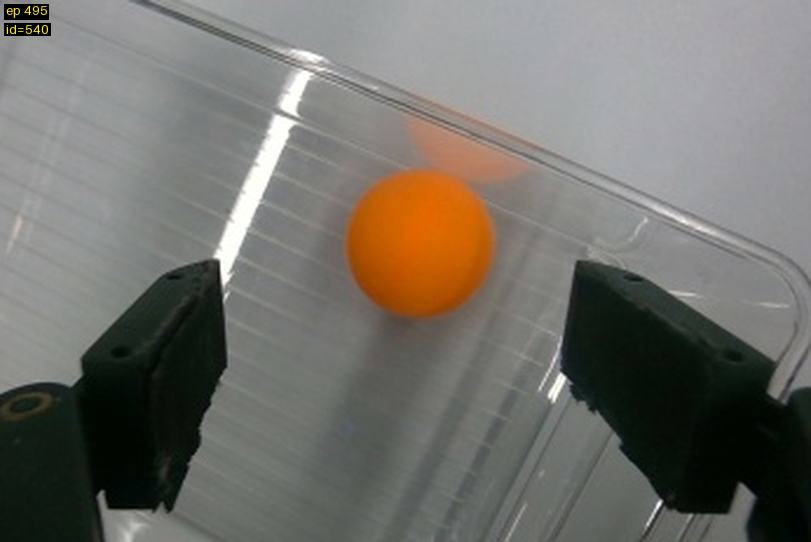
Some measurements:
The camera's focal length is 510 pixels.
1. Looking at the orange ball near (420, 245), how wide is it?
I'd put it at 37 mm.
